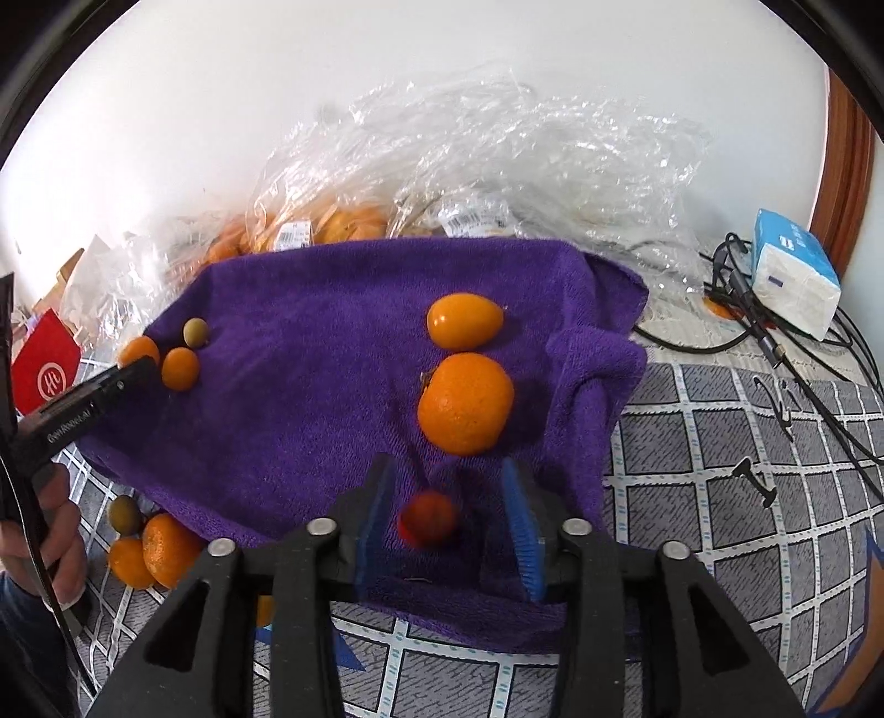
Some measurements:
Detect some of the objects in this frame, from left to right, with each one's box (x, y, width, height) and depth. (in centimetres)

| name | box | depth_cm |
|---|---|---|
| purple towel | [80, 239, 567, 413] | 20.1 |
| orange fruit | [161, 347, 39, 45] | 18.5 |
| green olive | [183, 318, 26, 32] | 22.2 |
| orange fruit | [206, 236, 34, 28] | 31.8 |
| clear plastic bag | [246, 72, 461, 228] | 25.2 |
| orange fruit | [397, 490, 62, 58] | 11.6 |
| orange fruit | [417, 353, 97, 104] | 12.7 |
| orange fruit | [427, 293, 77, 59] | 17.5 |

